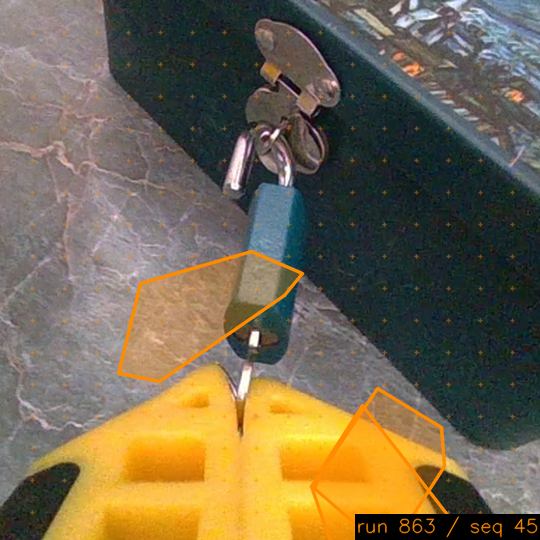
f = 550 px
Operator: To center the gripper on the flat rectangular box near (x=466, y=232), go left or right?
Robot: right
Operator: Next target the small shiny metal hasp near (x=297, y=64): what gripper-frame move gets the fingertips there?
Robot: right by 0.9 centimetres, then up by 5.1 centimetres, then forward by 3.3 centimetres
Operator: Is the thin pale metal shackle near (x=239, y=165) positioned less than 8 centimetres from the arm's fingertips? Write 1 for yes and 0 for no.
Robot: 1
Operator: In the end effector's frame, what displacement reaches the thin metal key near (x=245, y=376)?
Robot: left by 0.1 centimetres, then up by 0.8 centimetres, then back by 0.2 centimetres
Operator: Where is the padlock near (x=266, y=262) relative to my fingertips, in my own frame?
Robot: right by 0.3 centimetres, then up by 2.5 centimetres, then forward by 0.7 centimetres
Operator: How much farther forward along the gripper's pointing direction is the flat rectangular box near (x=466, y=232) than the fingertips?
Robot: around 1.5 centimetres
